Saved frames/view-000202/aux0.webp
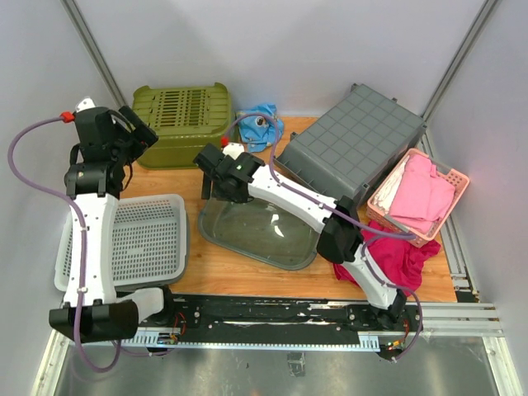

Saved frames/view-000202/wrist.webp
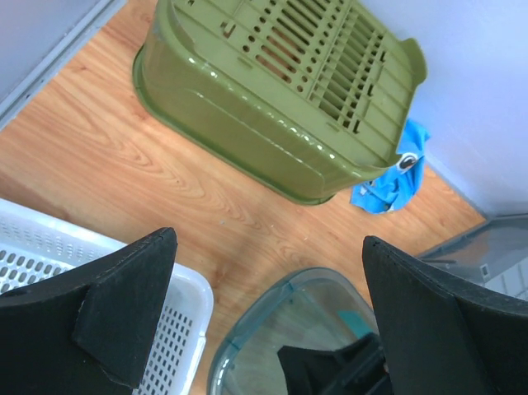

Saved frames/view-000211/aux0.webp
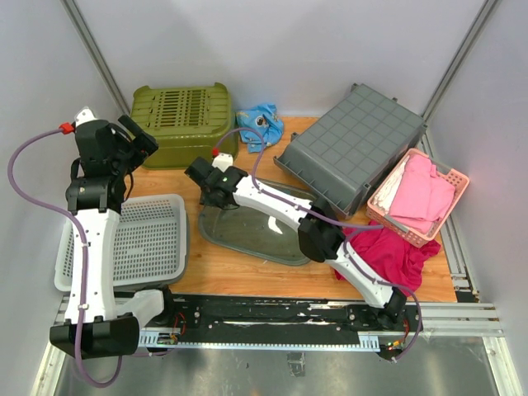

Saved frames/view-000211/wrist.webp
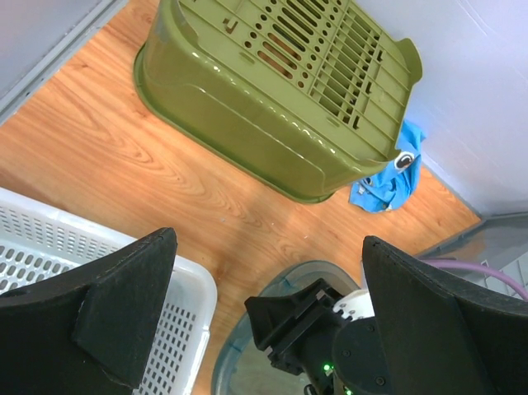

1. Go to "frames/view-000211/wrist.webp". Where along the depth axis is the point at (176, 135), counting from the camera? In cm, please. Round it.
about 47 cm
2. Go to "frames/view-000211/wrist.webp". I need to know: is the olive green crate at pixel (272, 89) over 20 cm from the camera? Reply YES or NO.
YES
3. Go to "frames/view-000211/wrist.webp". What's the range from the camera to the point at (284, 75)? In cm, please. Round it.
about 39 cm
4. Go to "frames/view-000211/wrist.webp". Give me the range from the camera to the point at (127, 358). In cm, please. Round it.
about 10 cm
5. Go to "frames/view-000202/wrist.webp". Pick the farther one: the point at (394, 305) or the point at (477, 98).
the point at (477, 98)
